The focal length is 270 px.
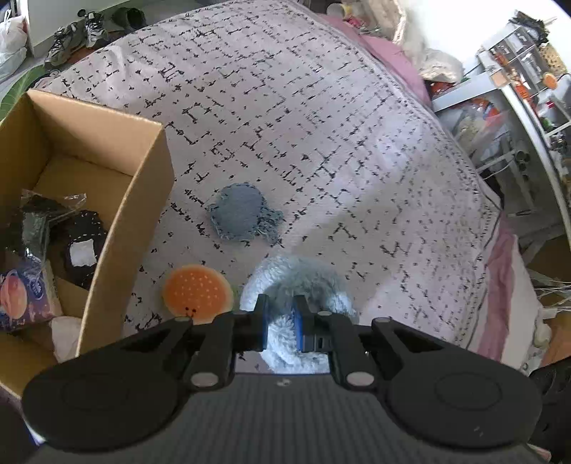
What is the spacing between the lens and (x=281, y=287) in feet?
0.490

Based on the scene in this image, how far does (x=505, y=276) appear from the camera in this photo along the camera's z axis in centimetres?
43.5

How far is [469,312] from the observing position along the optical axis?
36.2 centimetres

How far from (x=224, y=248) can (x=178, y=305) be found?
0.070 m

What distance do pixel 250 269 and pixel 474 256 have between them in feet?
1.397

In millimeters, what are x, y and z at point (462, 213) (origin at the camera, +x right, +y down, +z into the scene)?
(334, -45, 412)

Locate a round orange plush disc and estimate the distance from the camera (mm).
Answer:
(196, 294), 193 mm

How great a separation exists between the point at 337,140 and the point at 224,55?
8.07 inches

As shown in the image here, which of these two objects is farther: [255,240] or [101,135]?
[255,240]

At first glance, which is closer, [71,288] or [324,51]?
[71,288]

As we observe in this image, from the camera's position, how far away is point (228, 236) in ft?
0.756

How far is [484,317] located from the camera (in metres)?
0.383

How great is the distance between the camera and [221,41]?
1.028 ft

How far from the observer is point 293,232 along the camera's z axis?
26.3 cm

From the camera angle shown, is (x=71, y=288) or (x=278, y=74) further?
(x=278, y=74)

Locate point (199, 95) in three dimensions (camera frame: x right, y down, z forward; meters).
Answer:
(-0.099, -0.170, 0.274)

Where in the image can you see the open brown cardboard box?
(136, 200)

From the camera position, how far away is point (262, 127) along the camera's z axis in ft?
0.948
